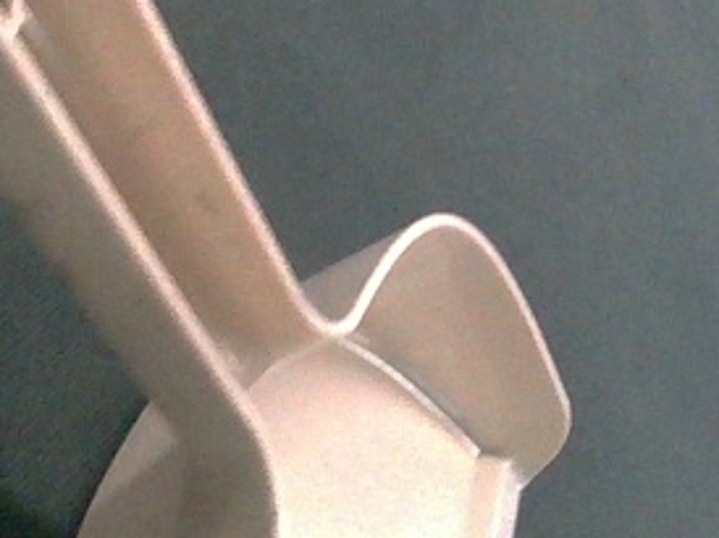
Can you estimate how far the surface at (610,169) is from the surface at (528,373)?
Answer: Around 29.0 cm.
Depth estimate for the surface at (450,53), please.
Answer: Around 45.1 cm.
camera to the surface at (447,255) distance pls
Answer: Around 26.8 cm.
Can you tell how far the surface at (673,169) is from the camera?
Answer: Around 69.7 cm.
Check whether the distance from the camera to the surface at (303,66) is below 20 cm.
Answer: No.
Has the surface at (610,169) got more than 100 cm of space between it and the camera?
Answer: No.
